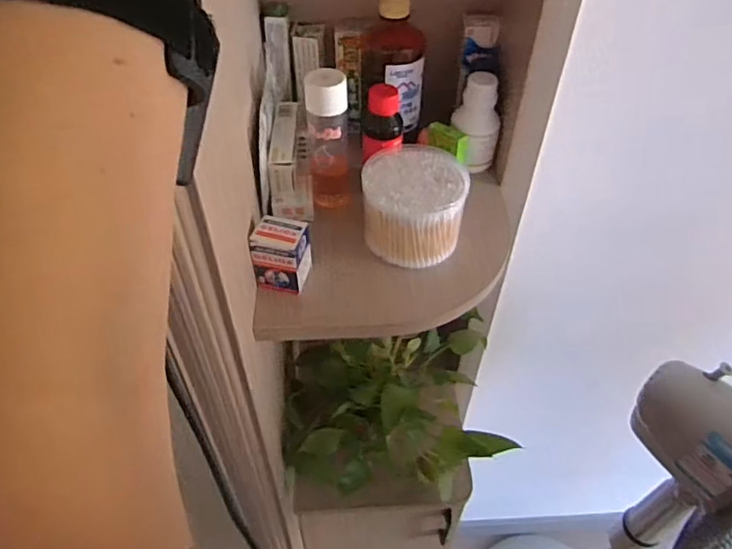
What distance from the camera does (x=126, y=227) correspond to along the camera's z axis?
0.539ft

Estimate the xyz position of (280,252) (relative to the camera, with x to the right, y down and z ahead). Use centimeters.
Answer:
(-7.3, -1.9, 48.6)

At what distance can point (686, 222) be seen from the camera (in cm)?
97.0

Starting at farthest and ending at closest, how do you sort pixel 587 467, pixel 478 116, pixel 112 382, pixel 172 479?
pixel 587 467 → pixel 478 116 → pixel 172 479 → pixel 112 382

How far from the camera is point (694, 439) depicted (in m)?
0.62

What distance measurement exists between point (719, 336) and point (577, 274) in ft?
0.99

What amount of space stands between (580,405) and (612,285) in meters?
0.30

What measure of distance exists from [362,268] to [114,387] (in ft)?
1.30

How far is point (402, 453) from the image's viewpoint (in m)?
0.78

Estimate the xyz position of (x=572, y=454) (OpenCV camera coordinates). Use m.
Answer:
(0.492, 0.429, 1.309)

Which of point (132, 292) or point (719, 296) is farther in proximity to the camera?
point (719, 296)

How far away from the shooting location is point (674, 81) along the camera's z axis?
34.62 inches

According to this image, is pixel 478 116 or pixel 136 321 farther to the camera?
pixel 478 116

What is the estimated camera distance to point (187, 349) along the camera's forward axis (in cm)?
49.4

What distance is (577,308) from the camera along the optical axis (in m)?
1.24

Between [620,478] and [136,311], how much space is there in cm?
130.9

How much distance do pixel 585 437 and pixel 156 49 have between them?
52.14 inches

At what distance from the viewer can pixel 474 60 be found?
0.64 m

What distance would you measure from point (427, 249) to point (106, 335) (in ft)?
1.31

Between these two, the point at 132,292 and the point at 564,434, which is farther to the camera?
the point at 564,434

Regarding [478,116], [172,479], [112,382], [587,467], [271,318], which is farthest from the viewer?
[587,467]

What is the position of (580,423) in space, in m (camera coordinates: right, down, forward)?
(0.501, 0.349, 1.283)

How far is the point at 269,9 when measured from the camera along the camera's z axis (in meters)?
0.61
